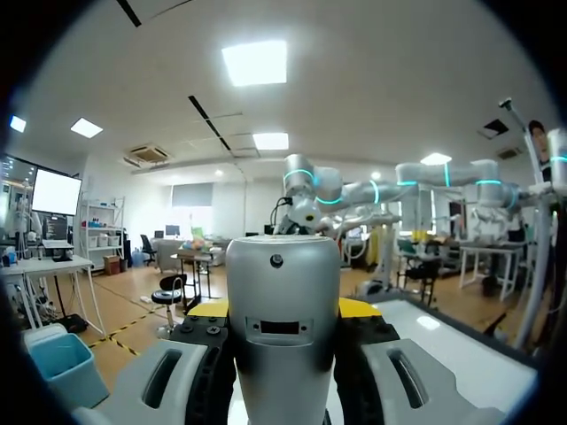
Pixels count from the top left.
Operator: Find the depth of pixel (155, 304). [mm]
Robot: 1884 mm
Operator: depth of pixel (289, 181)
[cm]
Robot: 58.4 cm
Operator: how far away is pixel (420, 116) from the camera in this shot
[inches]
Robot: 75.1 in
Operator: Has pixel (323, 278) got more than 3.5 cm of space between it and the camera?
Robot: yes
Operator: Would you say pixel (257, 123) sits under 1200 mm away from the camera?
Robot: no
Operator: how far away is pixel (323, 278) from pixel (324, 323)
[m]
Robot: 0.021 m
